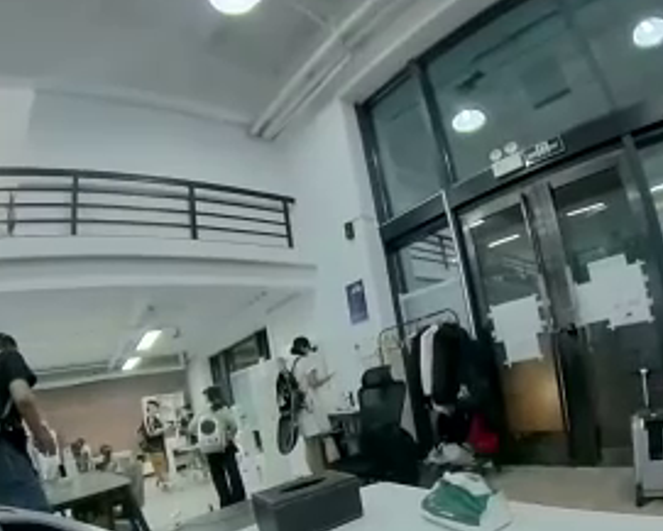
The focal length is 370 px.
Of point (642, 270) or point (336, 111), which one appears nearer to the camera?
point (642, 270)

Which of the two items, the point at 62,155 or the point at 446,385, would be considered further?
the point at 62,155

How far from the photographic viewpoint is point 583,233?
2.619 m

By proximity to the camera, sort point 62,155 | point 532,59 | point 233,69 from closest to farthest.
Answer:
point 532,59
point 62,155
point 233,69

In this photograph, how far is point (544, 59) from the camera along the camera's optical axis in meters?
3.130

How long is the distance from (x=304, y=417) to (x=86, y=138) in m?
3.837

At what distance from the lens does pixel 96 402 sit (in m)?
5.486

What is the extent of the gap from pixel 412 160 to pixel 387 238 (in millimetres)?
948

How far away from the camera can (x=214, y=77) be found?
463.9cm

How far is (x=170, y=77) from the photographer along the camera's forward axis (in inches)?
173.09

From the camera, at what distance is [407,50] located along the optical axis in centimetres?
413.6

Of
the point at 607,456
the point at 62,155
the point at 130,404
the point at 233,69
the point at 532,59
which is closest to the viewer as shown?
the point at 607,456

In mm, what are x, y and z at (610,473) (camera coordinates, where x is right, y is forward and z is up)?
(2088, 1969, -1417)

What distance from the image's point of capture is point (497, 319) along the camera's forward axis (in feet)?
10.233

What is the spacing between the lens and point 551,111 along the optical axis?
302.5 cm

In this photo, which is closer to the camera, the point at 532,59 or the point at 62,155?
the point at 532,59

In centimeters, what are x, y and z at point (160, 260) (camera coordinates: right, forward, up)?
(-173.7, 375.3, 11.0)

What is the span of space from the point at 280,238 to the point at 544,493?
419.2cm

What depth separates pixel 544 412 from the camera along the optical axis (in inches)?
103.08

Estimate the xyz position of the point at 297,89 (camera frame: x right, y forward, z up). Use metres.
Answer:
(-0.453, 4.840, 2.258)

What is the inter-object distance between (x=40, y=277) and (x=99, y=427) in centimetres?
369.5

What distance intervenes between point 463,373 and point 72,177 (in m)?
4.226

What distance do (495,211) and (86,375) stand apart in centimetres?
653.2
